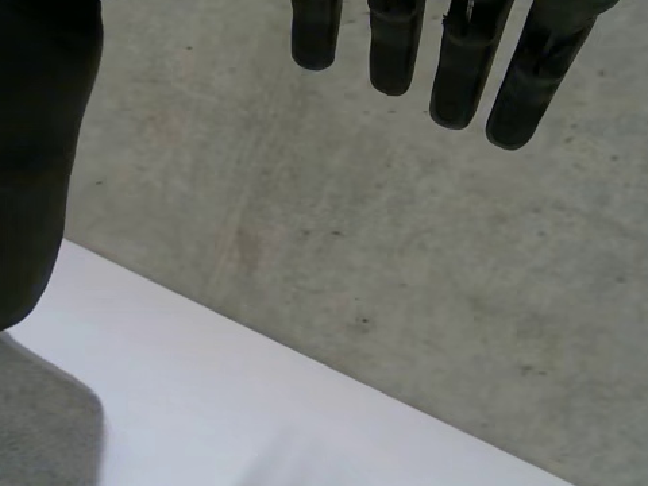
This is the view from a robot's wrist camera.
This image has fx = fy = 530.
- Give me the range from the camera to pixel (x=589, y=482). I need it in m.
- It's 0.647 m away.
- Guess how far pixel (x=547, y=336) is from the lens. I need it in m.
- Approximately 0.638 m.
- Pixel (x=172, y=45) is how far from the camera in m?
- Roughly 0.697 m from the viewpoint.
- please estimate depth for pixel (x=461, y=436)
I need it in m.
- 0.655 m, roughly.
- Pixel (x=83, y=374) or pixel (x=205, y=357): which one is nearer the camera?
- Pixel (x=83, y=374) is nearer the lens.
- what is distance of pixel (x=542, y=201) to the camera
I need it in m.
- About 0.622 m from the camera.
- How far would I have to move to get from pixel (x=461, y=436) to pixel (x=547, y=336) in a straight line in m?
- The distance is about 0.160 m.
